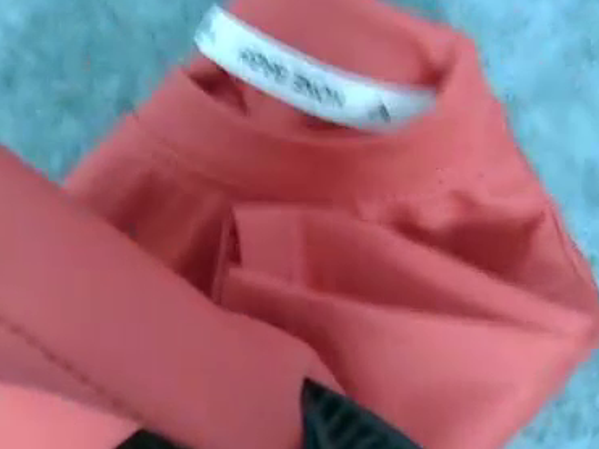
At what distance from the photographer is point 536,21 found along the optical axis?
0.196 meters

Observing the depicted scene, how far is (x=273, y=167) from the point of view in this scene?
180 millimetres

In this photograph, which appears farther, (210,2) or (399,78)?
(210,2)

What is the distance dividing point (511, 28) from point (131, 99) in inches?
4.10

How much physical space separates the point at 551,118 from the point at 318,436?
0.401ft

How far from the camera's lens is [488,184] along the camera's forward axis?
181mm

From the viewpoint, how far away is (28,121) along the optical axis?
0.682 ft

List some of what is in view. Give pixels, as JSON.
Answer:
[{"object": "red shirt", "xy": [356, 257]}]

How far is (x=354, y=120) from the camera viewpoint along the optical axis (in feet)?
0.587

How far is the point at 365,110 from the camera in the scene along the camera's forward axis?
6.99 inches

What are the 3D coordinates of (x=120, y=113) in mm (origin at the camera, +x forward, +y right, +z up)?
(206, -50, 31)

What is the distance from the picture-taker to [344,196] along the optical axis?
18.1 centimetres

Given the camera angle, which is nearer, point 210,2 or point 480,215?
point 480,215

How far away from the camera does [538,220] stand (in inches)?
7.14

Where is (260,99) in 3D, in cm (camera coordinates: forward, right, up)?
(18.3, -1.0, 3.1)

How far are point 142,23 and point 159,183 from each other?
1.93 inches

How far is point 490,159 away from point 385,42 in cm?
3.8
